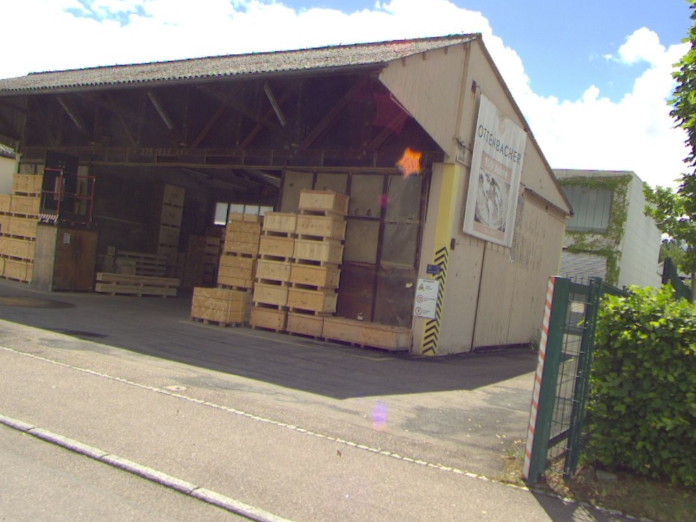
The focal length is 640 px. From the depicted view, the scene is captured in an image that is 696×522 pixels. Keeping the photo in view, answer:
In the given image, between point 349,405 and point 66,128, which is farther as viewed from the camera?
point 66,128

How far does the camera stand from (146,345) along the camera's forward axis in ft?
37.3

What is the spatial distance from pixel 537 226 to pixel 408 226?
6651 millimetres

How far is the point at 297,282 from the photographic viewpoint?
16.0m

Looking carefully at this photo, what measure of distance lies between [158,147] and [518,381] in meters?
13.8

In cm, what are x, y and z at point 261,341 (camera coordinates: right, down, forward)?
(-190, 172, 1412)

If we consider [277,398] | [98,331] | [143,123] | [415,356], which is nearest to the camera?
[277,398]

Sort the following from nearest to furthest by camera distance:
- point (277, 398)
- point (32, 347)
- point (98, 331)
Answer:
point (277, 398), point (32, 347), point (98, 331)

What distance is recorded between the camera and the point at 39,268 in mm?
20860

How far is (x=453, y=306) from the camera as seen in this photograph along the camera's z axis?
51.0ft

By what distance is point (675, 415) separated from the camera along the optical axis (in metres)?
5.35

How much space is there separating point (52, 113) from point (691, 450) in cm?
2057

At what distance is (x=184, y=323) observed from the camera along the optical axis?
635 inches

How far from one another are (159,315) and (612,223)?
100 ft

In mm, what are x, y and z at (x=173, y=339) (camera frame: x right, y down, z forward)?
(-3455, 1507, 12767)

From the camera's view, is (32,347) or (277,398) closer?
(277,398)

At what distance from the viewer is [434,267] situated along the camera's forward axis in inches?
587

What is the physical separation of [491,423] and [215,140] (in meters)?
14.0

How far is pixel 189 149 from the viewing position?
1981cm

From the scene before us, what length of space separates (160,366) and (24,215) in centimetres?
1607

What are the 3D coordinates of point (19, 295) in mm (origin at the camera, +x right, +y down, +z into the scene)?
(-9282, 964, 18430)

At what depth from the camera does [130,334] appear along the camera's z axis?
12.7m
